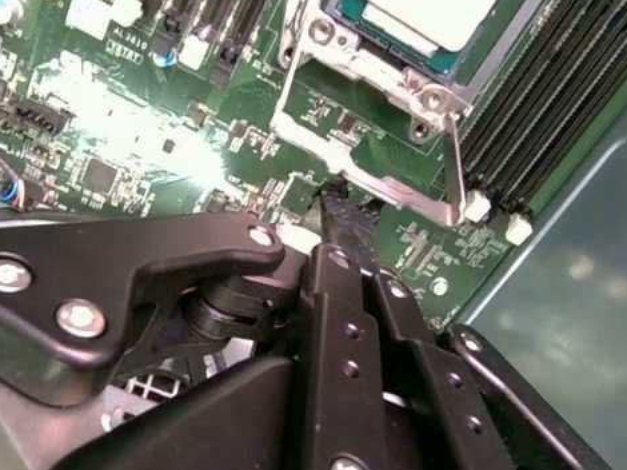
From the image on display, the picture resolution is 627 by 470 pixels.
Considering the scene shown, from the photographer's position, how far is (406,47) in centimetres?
18.5

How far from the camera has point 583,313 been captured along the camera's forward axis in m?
0.180

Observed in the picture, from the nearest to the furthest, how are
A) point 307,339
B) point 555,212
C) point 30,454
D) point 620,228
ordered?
1. point 30,454
2. point 307,339
3. point 620,228
4. point 555,212

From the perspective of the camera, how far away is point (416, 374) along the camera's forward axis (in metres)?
0.095

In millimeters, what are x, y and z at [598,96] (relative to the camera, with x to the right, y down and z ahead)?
(104, -50, 199)

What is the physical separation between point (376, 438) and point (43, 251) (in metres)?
0.055

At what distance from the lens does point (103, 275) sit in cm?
7.9

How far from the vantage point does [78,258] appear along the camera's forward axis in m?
0.080

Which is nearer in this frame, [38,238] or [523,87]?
[38,238]

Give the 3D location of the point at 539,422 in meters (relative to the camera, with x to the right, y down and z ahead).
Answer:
(0.043, 0.036, 0.101)

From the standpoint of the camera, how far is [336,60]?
0.612 feet

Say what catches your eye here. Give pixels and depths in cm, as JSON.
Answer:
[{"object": "cpu cover", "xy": [315, 59], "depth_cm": 19.1}]

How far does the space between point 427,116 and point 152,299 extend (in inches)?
5.42

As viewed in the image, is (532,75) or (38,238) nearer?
(38,238)

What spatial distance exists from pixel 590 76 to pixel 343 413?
177 mm

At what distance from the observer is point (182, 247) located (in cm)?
9.7

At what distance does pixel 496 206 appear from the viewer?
20.5 centimetres

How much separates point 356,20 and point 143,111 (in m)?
0.082
